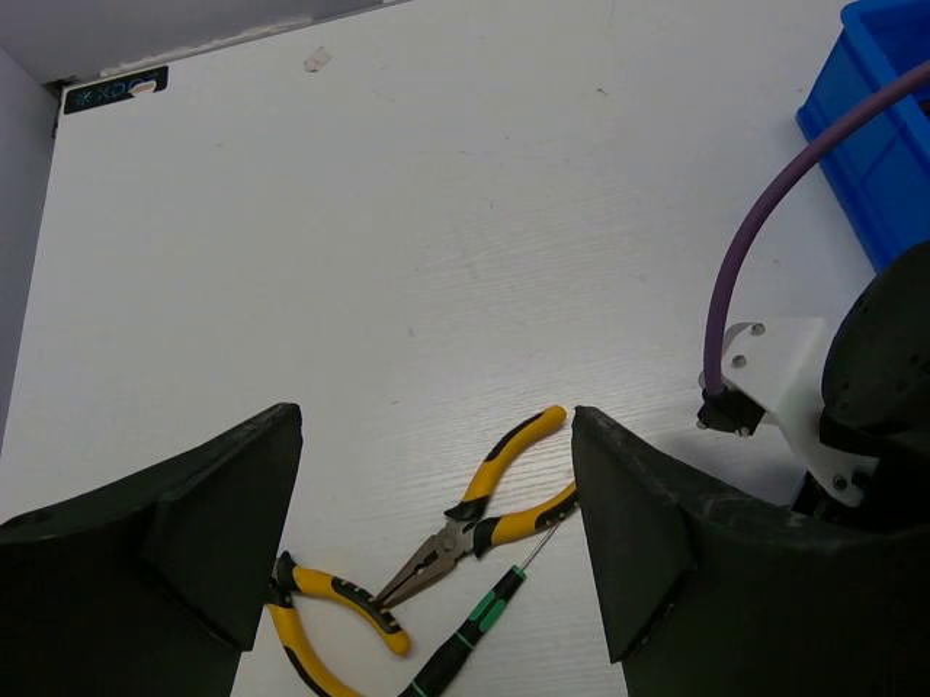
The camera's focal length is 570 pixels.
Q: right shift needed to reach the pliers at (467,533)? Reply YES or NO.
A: YES
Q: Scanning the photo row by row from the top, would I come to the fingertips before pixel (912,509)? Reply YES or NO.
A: YES
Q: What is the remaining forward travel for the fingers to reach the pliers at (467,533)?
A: 51 millimetres
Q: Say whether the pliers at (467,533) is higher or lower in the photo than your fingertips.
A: lower
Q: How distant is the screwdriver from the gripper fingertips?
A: 222 millimetres
